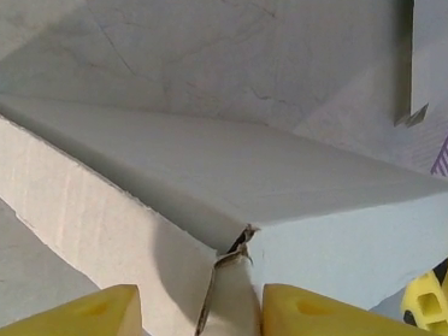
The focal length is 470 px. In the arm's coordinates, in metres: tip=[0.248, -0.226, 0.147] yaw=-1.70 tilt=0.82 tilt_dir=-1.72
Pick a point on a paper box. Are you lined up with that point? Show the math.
Paper box: at (199, 212)
Spot straight below the gripper: (193, 304)
Offset right in the image ~ 0.010 m
Offset up in the image ~ 0.012 m
Image right, in the arm's axes = (cos(yaw), sin(yaw)) = (cos(-1.70), sin(-1.70)) = (-0.129, -0.992)
Image up, in the arm's axes = (-sin(yaw), cos(yaw)) = (0.992, -0.129)
Move = offset right * image right + offset up * image up = 0.010 * (-0.129, -0.992) + 0.012 * (0.992, -0.129) = (0.011, -0.011) m
Goal = tip + move = (0.248, -0.226) + (0.011, -0.011) = (0.259, -0.237) m
Length of the move = sqrt(0.011**2 + (-0.011)**2) = 0.016 m
Lined up (within 0.02 m)? 0.016 < 0.02, so yes
